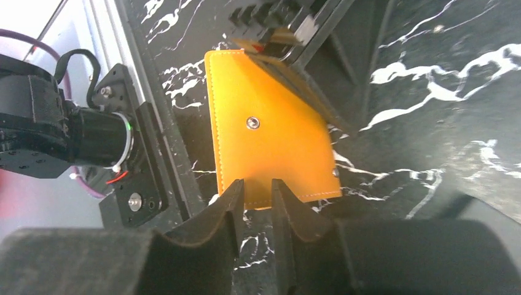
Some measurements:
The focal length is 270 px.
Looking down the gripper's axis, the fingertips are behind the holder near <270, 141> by 32 mm.
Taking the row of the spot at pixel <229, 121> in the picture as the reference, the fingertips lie below it.
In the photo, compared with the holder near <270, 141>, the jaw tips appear lower.
